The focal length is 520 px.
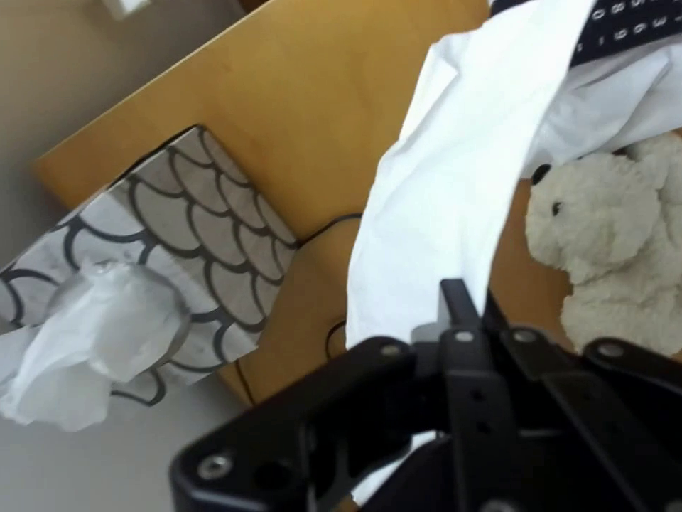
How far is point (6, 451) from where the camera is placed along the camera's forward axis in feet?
1.09

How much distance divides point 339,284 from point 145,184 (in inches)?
7.21

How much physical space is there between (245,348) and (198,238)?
6.7 centimetres

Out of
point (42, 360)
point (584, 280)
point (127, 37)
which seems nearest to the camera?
point (42, 360)

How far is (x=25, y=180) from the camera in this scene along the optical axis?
0.43m

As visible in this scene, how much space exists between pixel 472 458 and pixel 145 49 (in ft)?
2.36

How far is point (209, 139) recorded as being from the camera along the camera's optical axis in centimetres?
36.4

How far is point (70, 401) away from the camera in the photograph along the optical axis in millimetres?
257

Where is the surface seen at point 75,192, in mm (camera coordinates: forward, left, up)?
(406, 201, 48)

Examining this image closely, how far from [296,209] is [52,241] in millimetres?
169

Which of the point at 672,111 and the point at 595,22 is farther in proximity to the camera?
the point at 672,111

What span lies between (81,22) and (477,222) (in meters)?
0.59

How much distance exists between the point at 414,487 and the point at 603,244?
26.5 cm

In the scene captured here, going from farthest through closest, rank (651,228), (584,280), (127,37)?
(127,37) → (584,280) → (651,228)

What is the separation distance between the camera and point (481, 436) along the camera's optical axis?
84mm

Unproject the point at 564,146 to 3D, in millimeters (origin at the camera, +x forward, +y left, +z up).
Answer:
(324, -141, 70)

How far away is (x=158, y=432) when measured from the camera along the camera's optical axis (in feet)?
1.43

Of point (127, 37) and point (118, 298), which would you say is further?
point (127, 37)

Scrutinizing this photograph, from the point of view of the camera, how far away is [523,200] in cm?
36.8

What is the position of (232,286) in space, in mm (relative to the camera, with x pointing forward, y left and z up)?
(303, 62, -18)

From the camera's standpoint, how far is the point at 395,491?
0.08m

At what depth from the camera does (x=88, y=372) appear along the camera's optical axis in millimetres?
261
